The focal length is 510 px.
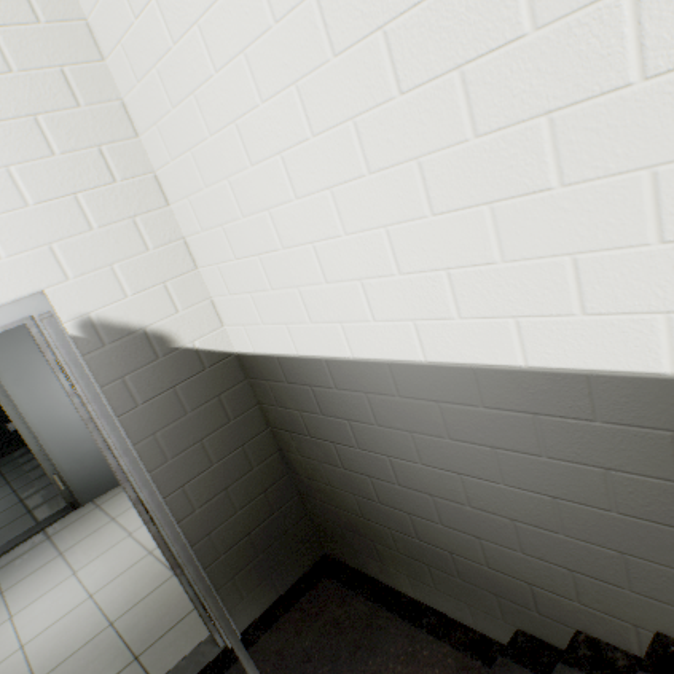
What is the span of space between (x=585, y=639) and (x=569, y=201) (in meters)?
1.63

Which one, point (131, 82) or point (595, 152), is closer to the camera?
point (595, 152)

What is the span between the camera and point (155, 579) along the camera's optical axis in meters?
3.72

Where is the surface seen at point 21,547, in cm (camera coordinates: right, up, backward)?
(-308, -208, -497)

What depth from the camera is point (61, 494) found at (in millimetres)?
5379

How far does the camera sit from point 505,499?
1843 millimetres

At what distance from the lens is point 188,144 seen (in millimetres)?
2335

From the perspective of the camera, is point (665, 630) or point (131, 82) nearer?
point (665, 630)

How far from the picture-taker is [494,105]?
4.21 feet

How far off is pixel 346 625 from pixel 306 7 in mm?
2794

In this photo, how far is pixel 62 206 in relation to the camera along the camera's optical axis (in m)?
2.40

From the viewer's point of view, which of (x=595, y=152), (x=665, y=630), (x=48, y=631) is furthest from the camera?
(x=48, y=631)

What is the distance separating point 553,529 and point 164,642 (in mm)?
2579

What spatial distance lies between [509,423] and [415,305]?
1.68 feet

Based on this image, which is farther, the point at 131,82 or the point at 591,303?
the point at 131,82

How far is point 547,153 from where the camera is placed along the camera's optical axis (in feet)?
4.05

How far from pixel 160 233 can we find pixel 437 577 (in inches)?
87.6

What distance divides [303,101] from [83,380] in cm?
133

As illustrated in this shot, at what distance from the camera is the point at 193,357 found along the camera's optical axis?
2.77m

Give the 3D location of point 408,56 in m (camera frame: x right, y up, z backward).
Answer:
(0.19, 0.73, -1.40)

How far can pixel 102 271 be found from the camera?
249 cm

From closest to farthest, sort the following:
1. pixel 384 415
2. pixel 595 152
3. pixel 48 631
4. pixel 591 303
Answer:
pixel 595 152 < pixel 591 303 < pixel 384 415 < pixel 48 631

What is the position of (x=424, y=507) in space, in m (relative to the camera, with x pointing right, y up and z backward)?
(0.40, -0.79, -2.25)
